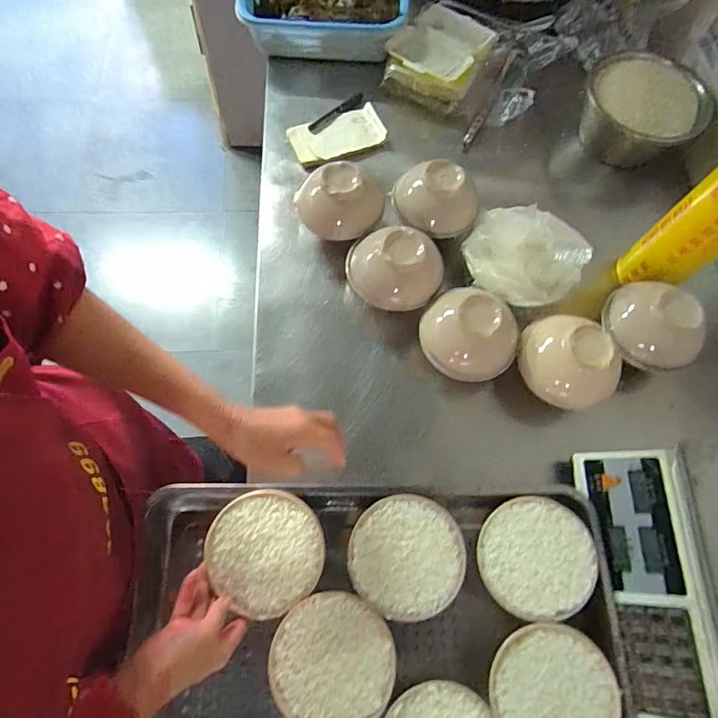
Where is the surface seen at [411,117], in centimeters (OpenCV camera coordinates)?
(10.5, -49.7, 92.7)

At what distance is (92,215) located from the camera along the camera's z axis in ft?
5.919

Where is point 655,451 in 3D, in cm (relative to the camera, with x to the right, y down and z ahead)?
(39.2, 12.5, 58.7)

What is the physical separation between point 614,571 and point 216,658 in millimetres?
496

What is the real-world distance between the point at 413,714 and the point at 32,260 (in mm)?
583

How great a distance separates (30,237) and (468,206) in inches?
24.42

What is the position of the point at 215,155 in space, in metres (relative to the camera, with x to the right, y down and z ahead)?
(-0.665, -0.929, 1.998)

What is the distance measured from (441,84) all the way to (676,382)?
722 mm

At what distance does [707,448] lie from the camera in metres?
0.559

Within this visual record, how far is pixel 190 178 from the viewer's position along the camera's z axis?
196.9cm

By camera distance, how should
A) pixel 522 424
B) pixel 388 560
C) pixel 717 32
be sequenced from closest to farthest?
1. pixel 388 560
2. pixel 522 424
3. pixel 717 32

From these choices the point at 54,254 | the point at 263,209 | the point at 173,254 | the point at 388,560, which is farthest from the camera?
the point at 173,254

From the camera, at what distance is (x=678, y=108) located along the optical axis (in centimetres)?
83.4

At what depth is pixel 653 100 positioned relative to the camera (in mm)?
848

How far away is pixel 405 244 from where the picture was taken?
64.4 centimetres

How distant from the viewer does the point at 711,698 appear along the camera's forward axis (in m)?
0.483

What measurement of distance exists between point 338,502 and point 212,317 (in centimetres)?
123.2

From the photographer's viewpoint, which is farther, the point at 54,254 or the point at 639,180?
the point at 639,180

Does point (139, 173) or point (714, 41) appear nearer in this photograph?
point (714, 41)

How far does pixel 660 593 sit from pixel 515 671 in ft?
0.667

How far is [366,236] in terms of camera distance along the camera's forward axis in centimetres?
69.5

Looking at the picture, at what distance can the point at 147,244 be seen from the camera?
1.803 meters

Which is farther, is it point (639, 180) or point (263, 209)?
point (639, 180)
